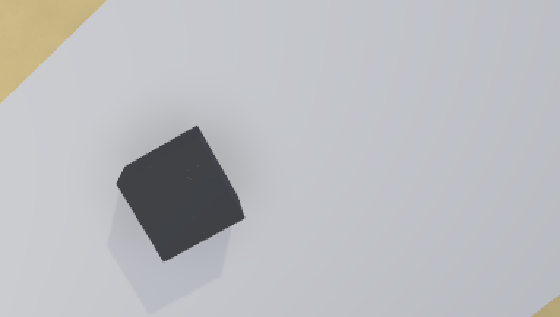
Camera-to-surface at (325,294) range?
0.444 m
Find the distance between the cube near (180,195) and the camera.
0.365 m
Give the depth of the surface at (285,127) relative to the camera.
0.420 m
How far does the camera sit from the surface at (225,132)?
0.416 m
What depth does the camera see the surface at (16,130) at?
0.397 m
